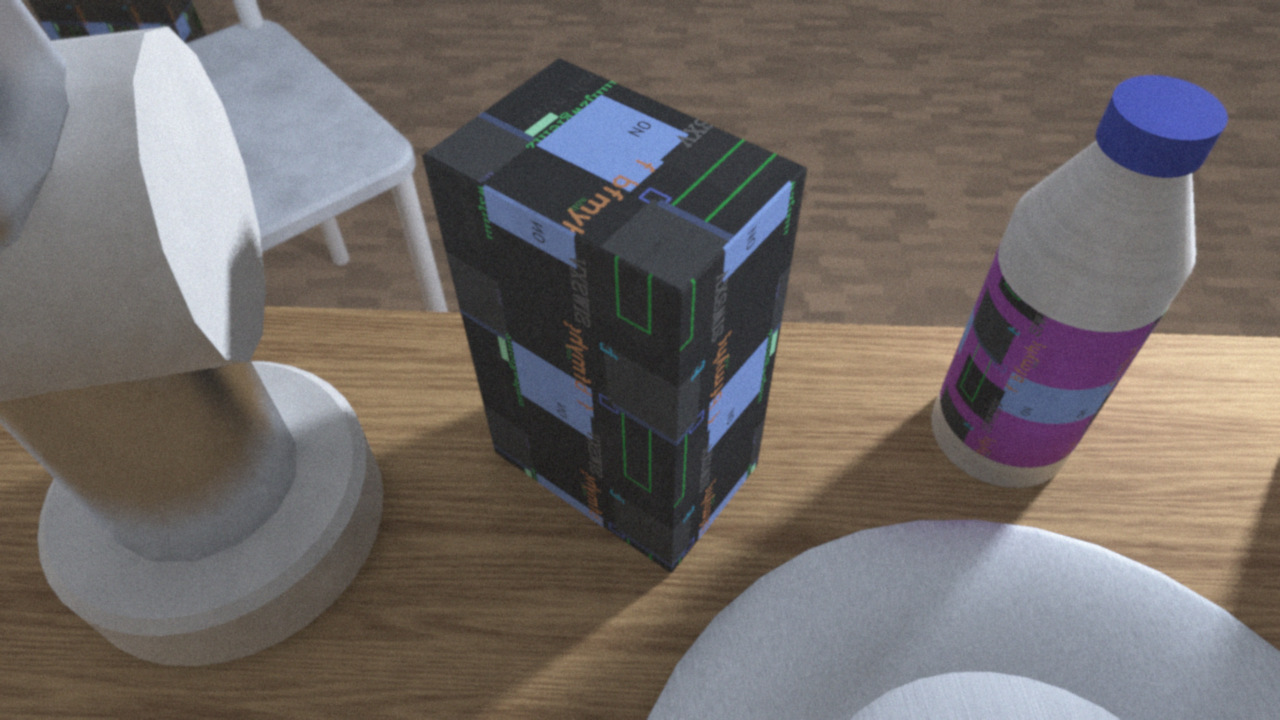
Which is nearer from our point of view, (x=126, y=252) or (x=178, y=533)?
(x=126, y=252)

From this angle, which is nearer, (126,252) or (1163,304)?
(126,252)

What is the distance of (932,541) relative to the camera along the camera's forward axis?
1.086 ft

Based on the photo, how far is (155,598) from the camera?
0.299 meters

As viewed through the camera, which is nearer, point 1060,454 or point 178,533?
point 178,533

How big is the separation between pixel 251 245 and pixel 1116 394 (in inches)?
13.58

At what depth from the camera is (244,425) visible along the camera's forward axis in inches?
11.39

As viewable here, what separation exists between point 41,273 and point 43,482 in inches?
8.48

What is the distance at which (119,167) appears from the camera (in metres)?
0.195

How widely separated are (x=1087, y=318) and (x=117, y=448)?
11.46 inches

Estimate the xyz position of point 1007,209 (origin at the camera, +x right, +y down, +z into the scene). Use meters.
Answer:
(0.682, -0.279, 1.686)

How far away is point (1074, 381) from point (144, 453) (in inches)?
11.57

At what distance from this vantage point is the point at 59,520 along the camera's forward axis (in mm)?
317

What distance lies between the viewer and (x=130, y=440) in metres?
0.256

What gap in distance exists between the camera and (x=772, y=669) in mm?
305

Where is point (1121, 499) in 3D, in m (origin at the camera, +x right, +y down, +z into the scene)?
(0.190, 0.055, 0.358)

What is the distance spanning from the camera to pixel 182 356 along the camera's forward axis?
0.732 ft

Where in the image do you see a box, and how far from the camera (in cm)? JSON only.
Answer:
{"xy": [619, 296], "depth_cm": 23.8}
